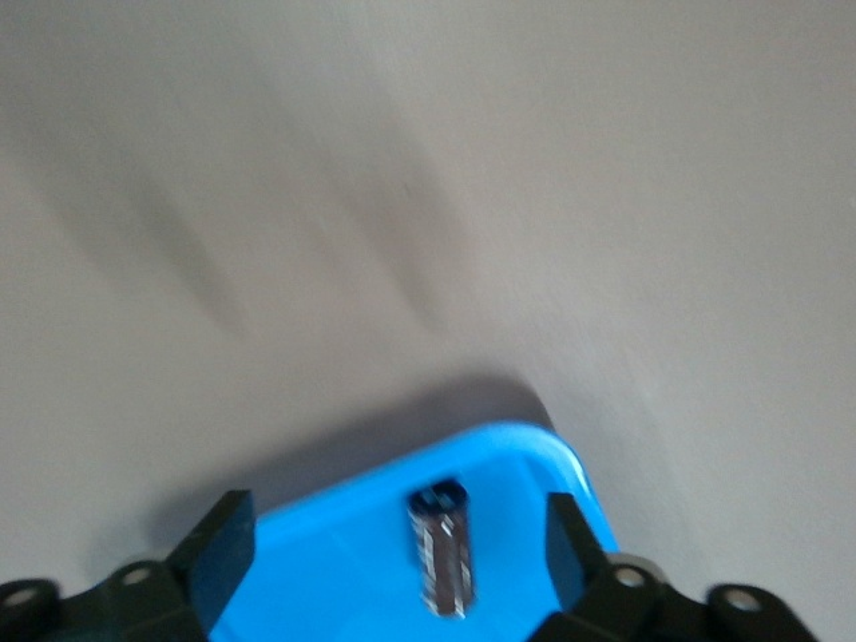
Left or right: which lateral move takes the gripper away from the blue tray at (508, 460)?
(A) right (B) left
B
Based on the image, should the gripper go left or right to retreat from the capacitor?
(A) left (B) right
A
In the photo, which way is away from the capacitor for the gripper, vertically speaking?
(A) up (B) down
A
